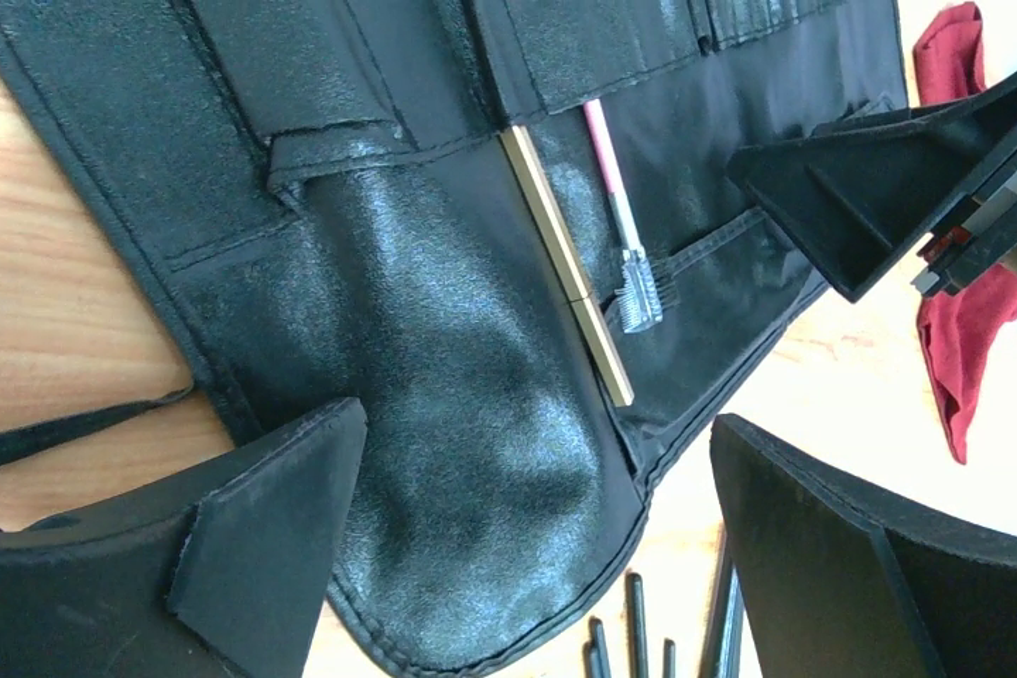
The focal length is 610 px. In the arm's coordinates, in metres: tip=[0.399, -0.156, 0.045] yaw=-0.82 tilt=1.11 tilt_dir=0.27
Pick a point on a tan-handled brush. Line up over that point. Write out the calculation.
Tan-handled brush: at (516, 137)
Spot straight below the gripper: (463, 414)
Offset right in the image ~ 0.013 m
Offset up in the image ~ 0.081 m
Image right, in the arm's axes = (cos(yaw), sin(yaw)) = (cos(-0.82), sin(-0.82)) = (0.682, -0.731)
Image up, in the arm's axes = (-sin(yaw), cos(yaw)) = (0.731, 0.682)
Move = offset right * image right + offset up * image up = 0.013 * (0.682, -0.731) + 0.081 * (0.731, 0.682) = (0.068, 0.046) m
Goal = tip + move = (0.399, -0.156) + (0.068, 0.046) = (0.467, -0.110) m
Length of the move = sqrt(0.068**2 + 0.046**2) = 0.082 m
Lined up before the move (within 0.02 m)? 0.082 >= 0.02, so no
